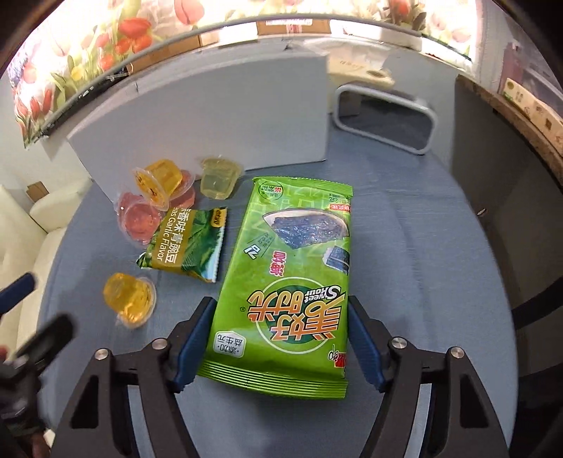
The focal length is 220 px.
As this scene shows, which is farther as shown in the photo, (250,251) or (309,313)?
(250,251)

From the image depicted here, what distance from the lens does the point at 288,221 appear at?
0.436 ft

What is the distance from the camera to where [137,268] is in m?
0.172

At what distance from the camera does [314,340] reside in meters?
0.094

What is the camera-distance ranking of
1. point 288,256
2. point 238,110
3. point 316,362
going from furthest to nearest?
point 238,110
point 288,256
point 316,362

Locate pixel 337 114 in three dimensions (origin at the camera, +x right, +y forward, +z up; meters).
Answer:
(0.081, 0.246, 0.174)

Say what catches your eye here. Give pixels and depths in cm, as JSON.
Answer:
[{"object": "large bright-green foil seaweed packet", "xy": [292, 282], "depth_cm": 11.1}, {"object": "blue desk", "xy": [405, 247], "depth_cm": 15.9}]

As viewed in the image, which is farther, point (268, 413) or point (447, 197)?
point (447, 197)

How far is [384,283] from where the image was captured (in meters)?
0.145

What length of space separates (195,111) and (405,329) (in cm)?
24.5

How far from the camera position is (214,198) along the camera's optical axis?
20.2cm

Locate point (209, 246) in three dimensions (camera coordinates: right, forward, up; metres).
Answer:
(-0.054, 0.166, -0.002)

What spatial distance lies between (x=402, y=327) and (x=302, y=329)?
83 mm

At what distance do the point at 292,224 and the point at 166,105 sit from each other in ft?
0.513

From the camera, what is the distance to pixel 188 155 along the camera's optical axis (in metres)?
0.197

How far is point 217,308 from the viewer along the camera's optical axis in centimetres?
10.3

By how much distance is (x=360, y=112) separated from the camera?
22.5 centimetres
